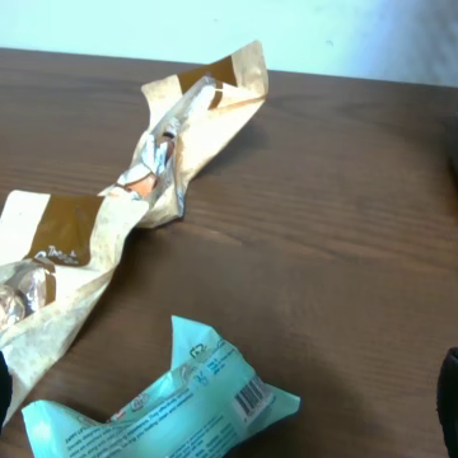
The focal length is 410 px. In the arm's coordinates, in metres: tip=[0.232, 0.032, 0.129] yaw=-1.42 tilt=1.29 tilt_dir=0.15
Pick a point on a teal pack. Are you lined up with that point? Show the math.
Teal pack: pixel (210, 402)
Going straight down, the gripper lands: below the image
Error right in the image: about 0.005 m
Error up in the image: about 0.039 m
Image right, in the arm's axes = (cos(yaw), sin(yaw)) = (cos(-1.42), sin(-1.42)) = (0.150, -0.989)
Image up, in the arm's axes = (-sin(yaw), cos(yaw)) = (0.989, 0.150)
Move = error right * image right + error up * image up = 0.005 * (0.150, -0.989) + 0.039 * (0.989, 0.150) = (0.039, 0.001) m
Goal = tip + move = (0.232, 0.032) + (0.039, 0.001) = (0.271, 0.033) m
Distance to move = sqrt(0.039^2 + 0.001^2) = 0.039 m
Lined up (within 0.02 m)? 0.039 >= 0.02, so no
